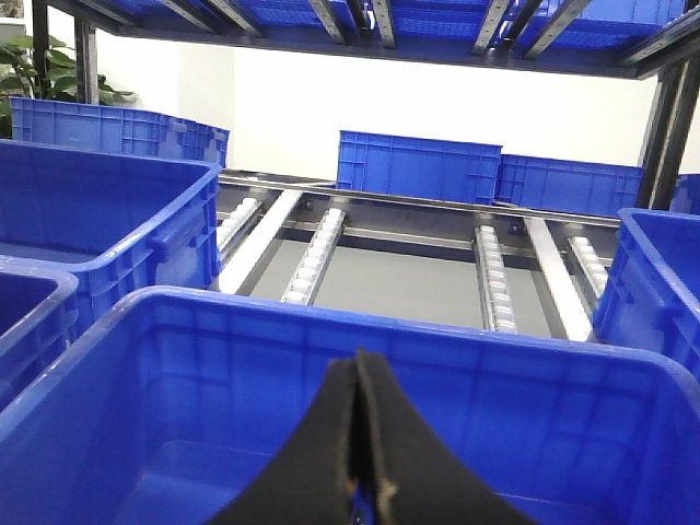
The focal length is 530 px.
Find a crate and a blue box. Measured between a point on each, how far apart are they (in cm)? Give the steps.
Crate: pixel (120, 221), depth ≈ 76.0 cm
Blue box: pixel (427, 168), depth ≈ 126.8 cm
Offset in the image plane ≈ 52.5 cm
Depth offset = 126.8 - 76.0 = 50.8 cm
Straight-line distance = √(offset in the image plane² + depth offset²) = √(52.5² + 50.8²) = 73.1 cm
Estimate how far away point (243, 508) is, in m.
0.065
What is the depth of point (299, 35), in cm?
165.3
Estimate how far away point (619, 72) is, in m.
1.554
